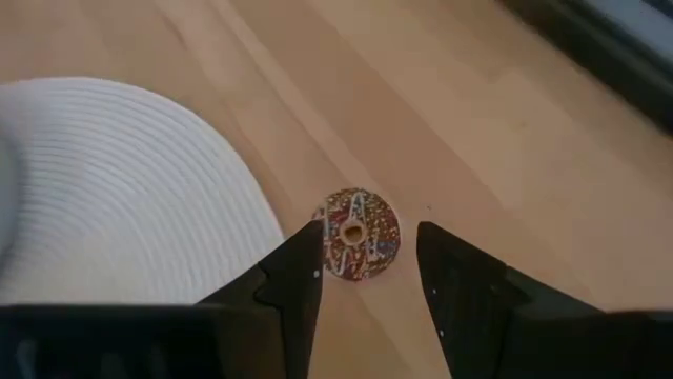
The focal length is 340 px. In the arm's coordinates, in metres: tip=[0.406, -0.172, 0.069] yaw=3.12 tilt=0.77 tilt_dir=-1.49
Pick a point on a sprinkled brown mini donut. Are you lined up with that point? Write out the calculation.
Sprinkled brown mini donut: pixel (358, 247)
Going straight down, the gripper lands at: (369, 277)
Offset right in the picture ~ -0.005 m
Offset up in the picture ~ 0.014 m
Picture right, in the arm's axes = (cos(yaw), sin(yaw)) = (cos(3.12), sin(3.12)) = (-1.000, 0.022)
Picture up, in the arm's axes = (-sin(yaw), cos(yaw)) = (-0.022, -1.000)
Move = offset right * picture right + offset up * picture up = -0.005 * (-1.000, 0.022) + 0.014 * (-0.022, -1.000) = (0.005, -0.014) m
Goal = tip + move = (0.406, -0.172) + (0.005, -0.014) = (0.411, -0.186) m
Distance to move = sqrt(0.005**2 + (-0.014)**2) = 0.015 m
Lined up (within 0.02 m)? 0.015 < 0.02, so yes
